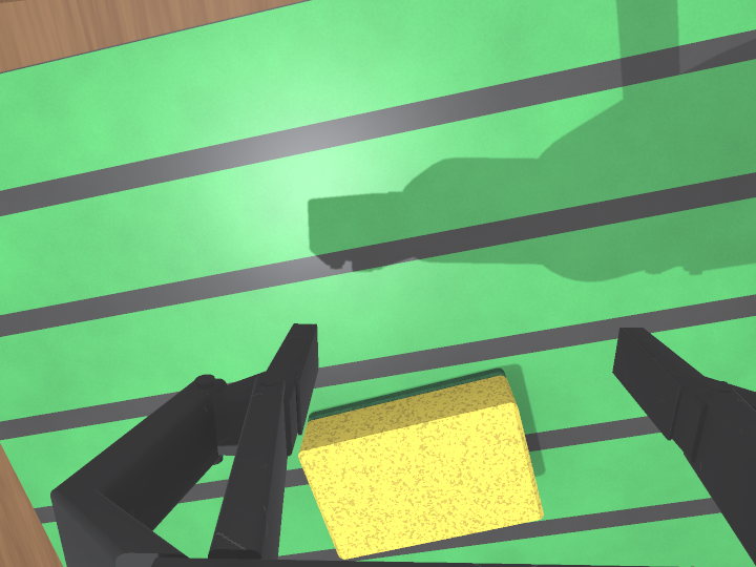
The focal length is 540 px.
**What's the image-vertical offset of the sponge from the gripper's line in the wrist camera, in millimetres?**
down by 75 millimetres

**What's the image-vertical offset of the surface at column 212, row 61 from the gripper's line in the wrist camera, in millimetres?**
up by 86 millimetres

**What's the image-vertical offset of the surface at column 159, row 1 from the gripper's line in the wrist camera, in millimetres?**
up by 107 millimetres

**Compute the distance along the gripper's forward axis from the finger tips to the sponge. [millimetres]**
41 millimetres

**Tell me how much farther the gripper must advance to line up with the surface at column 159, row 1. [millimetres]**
74 millimetres

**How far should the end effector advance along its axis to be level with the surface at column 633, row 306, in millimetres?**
72 millimetres

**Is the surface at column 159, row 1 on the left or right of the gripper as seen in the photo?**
left

